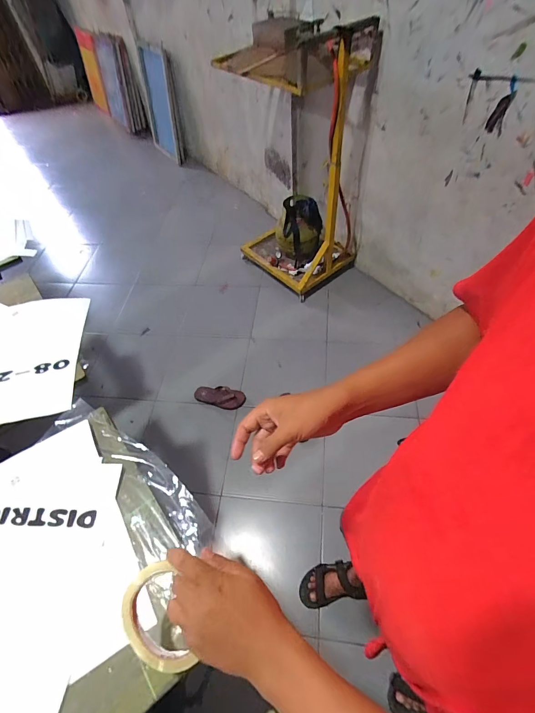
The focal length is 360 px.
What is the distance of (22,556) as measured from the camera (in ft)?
1.595

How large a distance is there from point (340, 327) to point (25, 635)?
1.641 m

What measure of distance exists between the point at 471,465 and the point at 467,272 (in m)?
1.752

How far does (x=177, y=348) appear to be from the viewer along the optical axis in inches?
71.45

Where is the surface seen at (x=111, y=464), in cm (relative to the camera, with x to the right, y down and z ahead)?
(-23.9, 16.6, 54.6)

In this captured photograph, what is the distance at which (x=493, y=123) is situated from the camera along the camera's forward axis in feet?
3.668

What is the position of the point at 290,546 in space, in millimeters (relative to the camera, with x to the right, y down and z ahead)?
(83, 690, 1294)

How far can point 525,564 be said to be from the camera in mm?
212

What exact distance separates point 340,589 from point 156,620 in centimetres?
91.6

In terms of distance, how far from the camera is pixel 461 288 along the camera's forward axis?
418 mm

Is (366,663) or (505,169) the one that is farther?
(505,169)

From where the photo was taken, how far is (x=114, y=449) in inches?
22.25

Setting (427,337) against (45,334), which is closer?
(427,337)

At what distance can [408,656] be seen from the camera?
0.321 m

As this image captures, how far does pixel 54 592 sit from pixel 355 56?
5.331 ft

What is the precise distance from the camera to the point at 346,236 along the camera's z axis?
1949 millimetres

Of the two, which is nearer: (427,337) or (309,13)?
(427,337)

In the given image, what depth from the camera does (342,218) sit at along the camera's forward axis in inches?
72.31

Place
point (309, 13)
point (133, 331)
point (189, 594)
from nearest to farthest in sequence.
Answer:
1. point (189, 594)
2. point (309, 13)
3. point (133, 331)

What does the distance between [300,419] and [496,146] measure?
1.271 metres

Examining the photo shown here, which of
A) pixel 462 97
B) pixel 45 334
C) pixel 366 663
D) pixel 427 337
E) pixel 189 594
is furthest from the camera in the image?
pixel 462 97

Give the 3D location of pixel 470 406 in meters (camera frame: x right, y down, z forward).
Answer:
(0.157, 0.039, 0.276)

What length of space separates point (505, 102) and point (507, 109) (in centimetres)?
2.1
